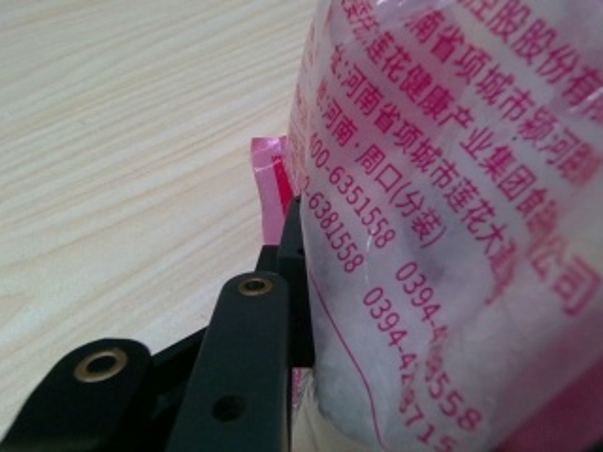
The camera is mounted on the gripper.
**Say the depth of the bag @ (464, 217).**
It's about 2.4 in away.

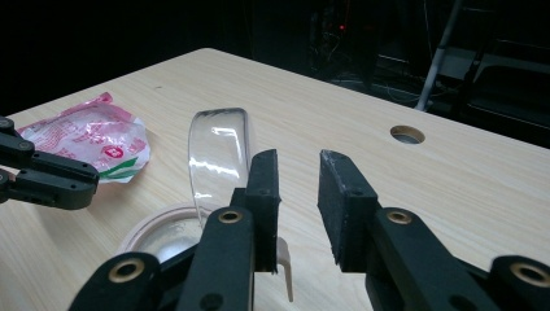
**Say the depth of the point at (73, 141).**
It's about 12.8 in away.

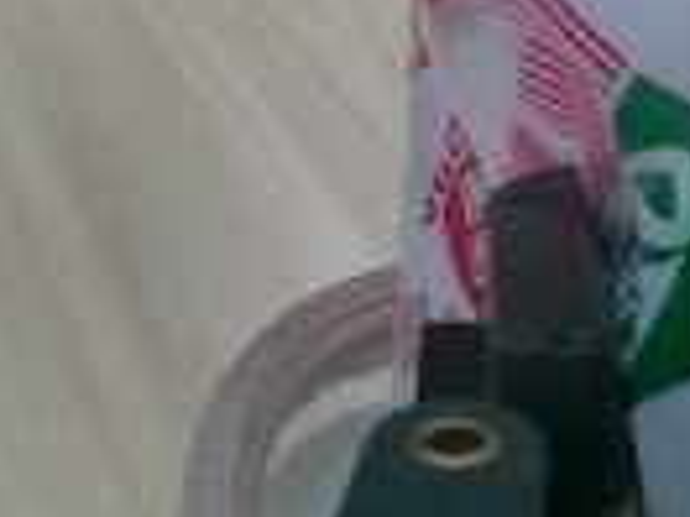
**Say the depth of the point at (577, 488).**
It's about 3.1 in away.

